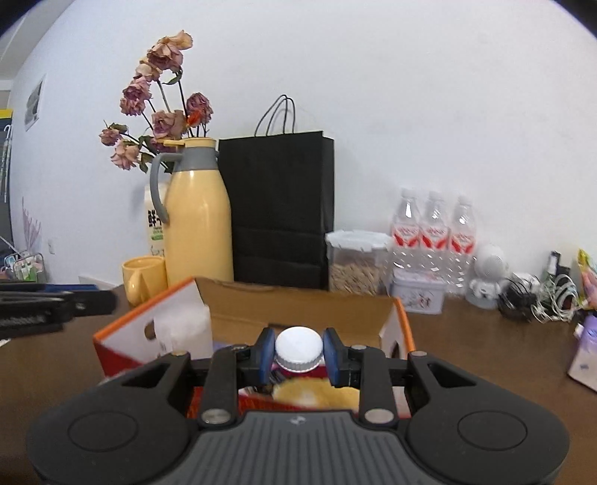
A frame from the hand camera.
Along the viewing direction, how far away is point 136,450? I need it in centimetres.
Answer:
~4 cm
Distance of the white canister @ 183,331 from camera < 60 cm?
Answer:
yep
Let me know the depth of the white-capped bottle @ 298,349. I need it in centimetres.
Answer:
~12 cm
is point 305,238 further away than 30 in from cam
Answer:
nope
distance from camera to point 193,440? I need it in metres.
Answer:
~0.05 m
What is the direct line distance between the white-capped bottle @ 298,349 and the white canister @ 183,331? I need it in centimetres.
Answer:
~19 cm
